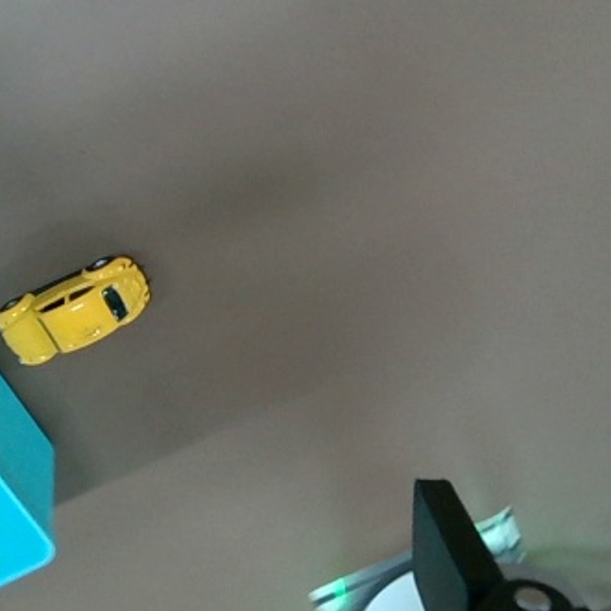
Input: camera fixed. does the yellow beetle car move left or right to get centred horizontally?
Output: right
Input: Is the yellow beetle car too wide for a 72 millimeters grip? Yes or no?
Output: no
